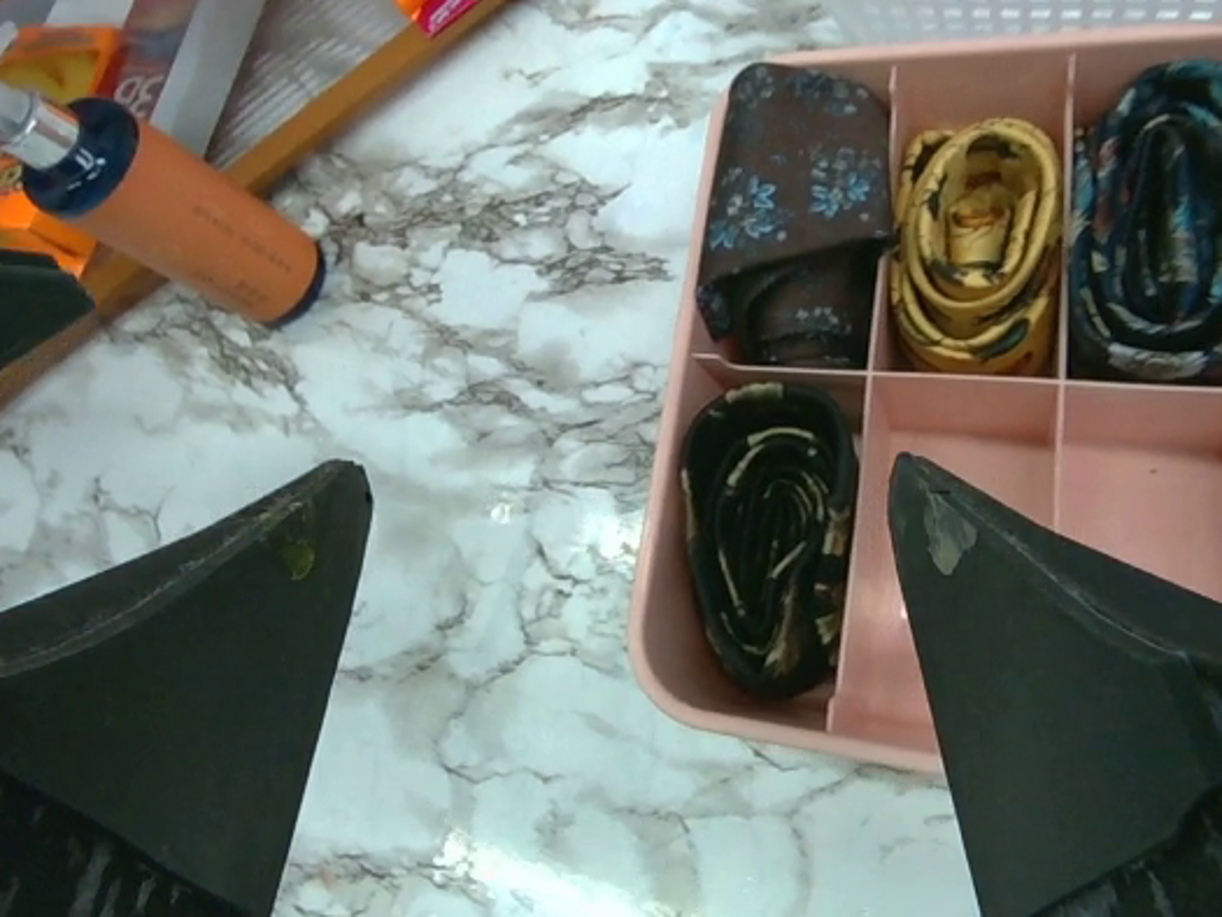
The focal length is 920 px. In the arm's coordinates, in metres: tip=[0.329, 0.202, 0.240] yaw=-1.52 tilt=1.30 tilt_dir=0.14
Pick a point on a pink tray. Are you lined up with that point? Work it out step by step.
Pink tray: at (1162, 475)
Spot straight below the gripper: (805, 615)
Error right in the picture ≈ 0.120 m
Error up in the picture ≈ 0.049 m
Picture right, in the arm's axes = (cos(yaw), sin(yaw)) = (cos(-1.52), sin(-1.52)) = (0.051, -0.999)
Picture up, in the arm's axes = (-sin(yaw), cos(yaw)) = (0.999, 0.051)
Move = error right × picture right + error up × picture up = 0.120 × (0.051, -0.999) + 0.049 × (0.999, 0.051) = (0.055, -0.117) m
Goal = tip + move = (0.329, 0.202) + (0.055, -0.117) = (0.384, 0.085) m
Distance to move = √(0.055² + (-0.117)²) = 0.129 m
Lined up (within 0.02 m)? 0.129 ≥ 0.02, so no
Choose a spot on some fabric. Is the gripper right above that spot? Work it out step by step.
Fabric: at (1178, 259)
Spot straight below the gripper: (805, 615)
Error right in the picture ≈ 0.128 m
Error up in the picture ≈ 0.104 m
Picture right, in the arm's axes = (cos(yaw), sin(yaw)) = (cos(-1.52), sin(-1.52)) = (0.051, -0.999)
Picture up, in the arm's axes = (-sin(yaw), cos(yaw)) = (0.999, 0.051)
Move = error right × picture right + error up × picture up = 0.128 × (0.051, -0.999) + 0.104 × (0.999, 0.051) = (0.110, -0.123) m
Goal = tip + move = (0.329, 0.202) + (0.110, -0.123) = (0.439, 0.079) m
Distance to move = √(0.110² + (-0.123)²) = 0.165 m
Lined up (within 0.02 m)? 0.165 ≥ 0.02, so no
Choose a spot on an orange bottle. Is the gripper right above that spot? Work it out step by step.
Orange bottle: at (108, 173)
Spot straight below the gripper: (805, 615)
Error right in the picture ≈ -0.263 m
Error up in the picture ≈ 0.183 m
Picture right, in the arm's axes = (cos(yaw), sin(yaw)) = (cos(-1.52), sin(-1.52)) = (0.051, -0.999)
Picture up, in the arm's axes = (-sin(yaw), cos(yaw)) = (0.999, 0.051)
Move = error right × picture right + error up × picture up = -0.263 × (0.051, -0.999) + 0.183 × (0.999, 0.051) = (0.169, 0.272) m
Goal = tip + move = (0.329, 0.202) + (0.169, 0.272) = (0.498, 0.474) m
Distance to move = √(0.169² + 0.272²) = 0.320 m
Lined up (within 0.02 m)? 0.320 ≥ 0.02, so no
